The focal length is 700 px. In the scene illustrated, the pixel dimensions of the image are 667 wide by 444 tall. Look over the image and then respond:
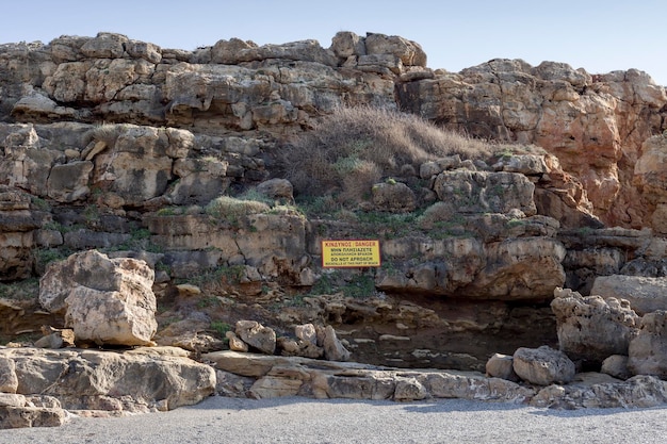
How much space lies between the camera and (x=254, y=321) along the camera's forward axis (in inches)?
511

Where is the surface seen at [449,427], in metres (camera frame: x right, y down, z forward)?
(1.41, 2.51, 8.51)

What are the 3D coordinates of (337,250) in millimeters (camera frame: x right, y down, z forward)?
(79, 606, 14672)

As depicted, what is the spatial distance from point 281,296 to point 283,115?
24.3 ft

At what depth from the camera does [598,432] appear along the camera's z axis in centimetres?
796

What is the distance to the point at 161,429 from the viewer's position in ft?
27.4

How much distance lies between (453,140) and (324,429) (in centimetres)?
1179

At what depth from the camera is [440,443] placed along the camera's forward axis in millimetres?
7523

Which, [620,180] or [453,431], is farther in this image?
[620,180]

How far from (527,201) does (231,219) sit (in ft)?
22.0

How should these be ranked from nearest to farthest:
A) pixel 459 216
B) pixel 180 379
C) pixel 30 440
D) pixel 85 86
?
pixel 30 440 → pixel 180 379 → pixel 459 216 → pixel 85 86

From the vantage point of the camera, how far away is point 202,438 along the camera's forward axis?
7.92 m

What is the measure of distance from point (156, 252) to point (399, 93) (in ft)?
34.8

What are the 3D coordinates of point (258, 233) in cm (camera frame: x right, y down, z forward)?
(-155, 24, 1439)

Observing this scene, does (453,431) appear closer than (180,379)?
Yes

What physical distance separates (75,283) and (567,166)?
16.6m

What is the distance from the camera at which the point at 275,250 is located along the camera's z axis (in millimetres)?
14320

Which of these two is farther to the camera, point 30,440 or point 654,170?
point 654,170

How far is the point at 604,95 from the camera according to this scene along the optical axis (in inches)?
906

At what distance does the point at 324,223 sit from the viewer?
15000 millimetres

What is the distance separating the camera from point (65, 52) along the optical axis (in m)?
20.4

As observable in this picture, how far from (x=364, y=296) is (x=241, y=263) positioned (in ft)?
8.55

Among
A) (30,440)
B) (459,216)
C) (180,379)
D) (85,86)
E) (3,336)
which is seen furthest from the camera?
(85,86)
